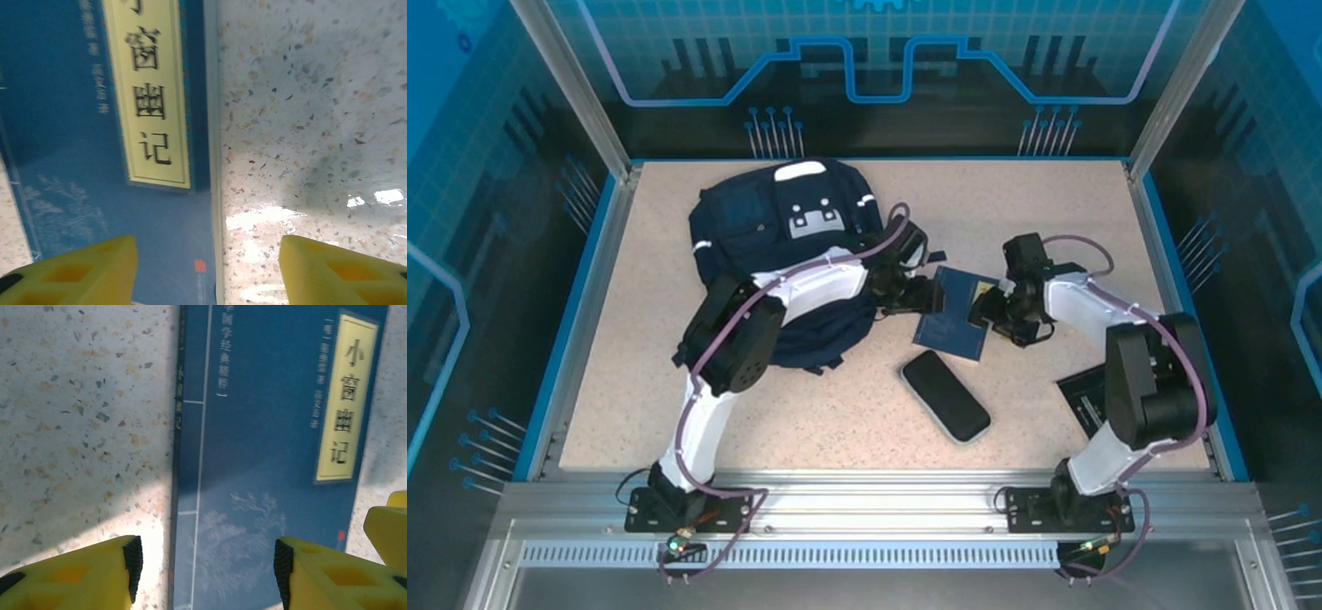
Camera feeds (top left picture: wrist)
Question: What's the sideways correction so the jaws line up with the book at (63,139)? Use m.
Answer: 0.07 left

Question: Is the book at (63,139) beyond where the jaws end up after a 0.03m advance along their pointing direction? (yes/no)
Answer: Yes

